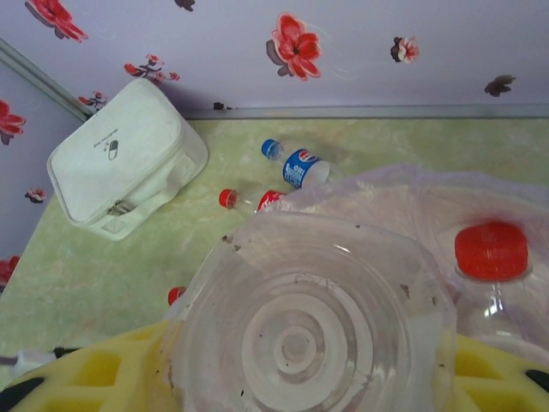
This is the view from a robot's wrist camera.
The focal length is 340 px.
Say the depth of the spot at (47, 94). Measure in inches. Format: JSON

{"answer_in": 29.9}

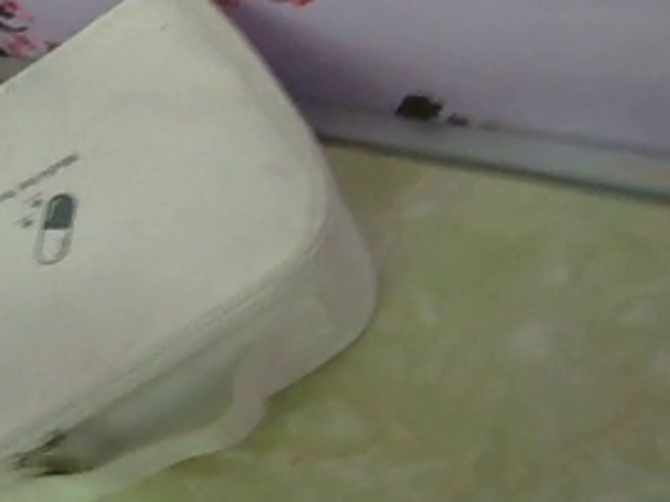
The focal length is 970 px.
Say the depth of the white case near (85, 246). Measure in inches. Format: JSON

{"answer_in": 18.0}

